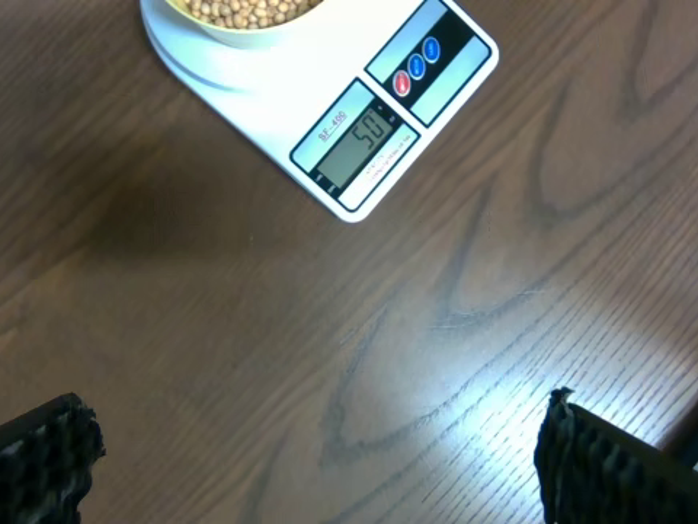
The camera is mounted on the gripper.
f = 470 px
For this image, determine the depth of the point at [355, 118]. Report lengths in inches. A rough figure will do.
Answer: The depth is 12 inches.
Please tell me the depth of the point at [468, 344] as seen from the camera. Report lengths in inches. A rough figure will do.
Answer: Roughly 12 inches from the viewpoint.
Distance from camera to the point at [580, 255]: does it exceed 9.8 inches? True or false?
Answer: True
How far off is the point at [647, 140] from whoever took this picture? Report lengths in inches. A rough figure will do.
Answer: I'd say 13 inches.
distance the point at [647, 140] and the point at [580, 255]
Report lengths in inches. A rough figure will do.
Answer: The distance is about 4 inches.
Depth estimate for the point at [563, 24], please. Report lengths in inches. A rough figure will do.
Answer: 13 inches, roughly.
